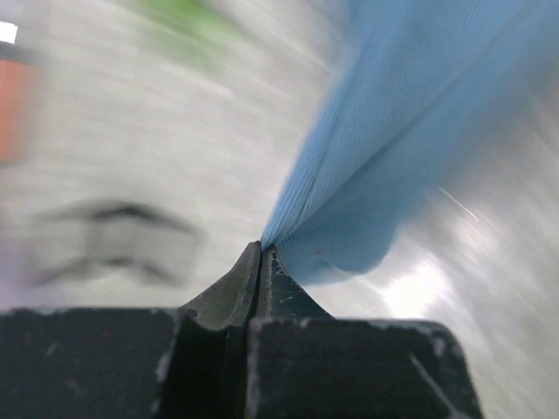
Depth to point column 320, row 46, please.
In camera coordinates, point column 320, row 46 has a depth of 0.289 m.

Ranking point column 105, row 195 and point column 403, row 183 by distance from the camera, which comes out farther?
Of point column 105, row 195 and point column 403, row 183, the one sitting further away is point column 105, row 195.

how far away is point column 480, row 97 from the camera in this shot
In this image, the depth of point column 480, row 97 is roughly 0.248 m.

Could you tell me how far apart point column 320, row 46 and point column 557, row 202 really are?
As the crow flies, point column 320, row 46 to point column 557, row 202 is 0.217 m.

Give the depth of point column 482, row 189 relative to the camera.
Judging by eye, point column 482, row 189 is 0.257 m from the camera.

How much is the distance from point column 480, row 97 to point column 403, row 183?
Straight-line distance, point column 480, row 97 to point column 403, row 183: 0.082 m.

